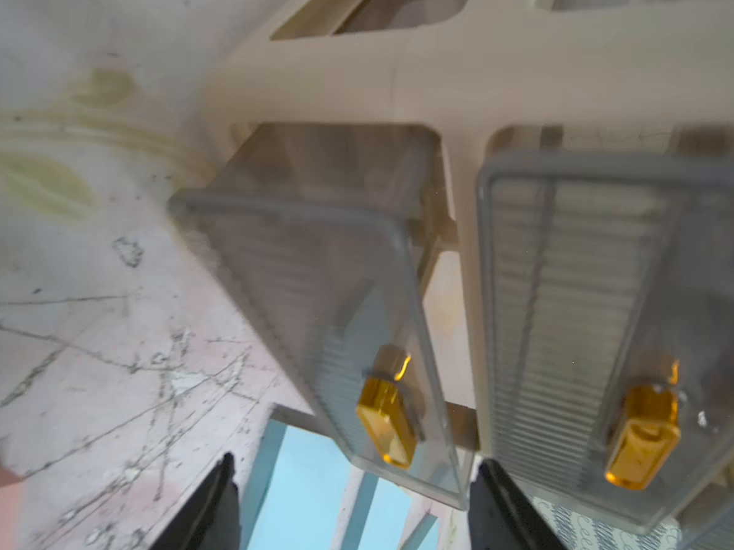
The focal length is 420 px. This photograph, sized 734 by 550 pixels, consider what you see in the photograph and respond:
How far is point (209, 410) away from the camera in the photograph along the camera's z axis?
16.3 centimetres

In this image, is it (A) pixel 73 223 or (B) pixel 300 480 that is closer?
(A) pixel 73 223

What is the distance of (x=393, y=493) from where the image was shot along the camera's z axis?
1.031 feet

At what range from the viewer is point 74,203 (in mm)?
111

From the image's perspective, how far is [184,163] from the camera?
140mm

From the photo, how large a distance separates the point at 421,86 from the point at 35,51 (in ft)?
0.315

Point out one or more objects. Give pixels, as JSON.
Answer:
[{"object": "bottom drawer", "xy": [324, 301]}]

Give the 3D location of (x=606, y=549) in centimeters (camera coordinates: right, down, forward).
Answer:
(35.5, 38.1, 65.0)

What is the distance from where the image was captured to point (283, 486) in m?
0.194

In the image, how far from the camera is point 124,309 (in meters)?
0.128

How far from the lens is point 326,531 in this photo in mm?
232

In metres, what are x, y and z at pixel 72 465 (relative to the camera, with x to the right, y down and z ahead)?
(-0.084, 0.051, 0.119)

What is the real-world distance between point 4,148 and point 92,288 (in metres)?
0.040

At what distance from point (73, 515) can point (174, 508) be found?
0.038 meters

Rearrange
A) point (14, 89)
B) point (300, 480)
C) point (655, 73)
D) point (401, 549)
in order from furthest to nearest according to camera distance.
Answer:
point (401, 549) → point (300, 480) → point (14, 89) → point (655, 73)

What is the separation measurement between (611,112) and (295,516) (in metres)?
0.204

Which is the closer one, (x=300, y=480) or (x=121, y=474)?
(x=121, y=474)

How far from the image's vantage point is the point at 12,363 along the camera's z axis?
0.339 feet
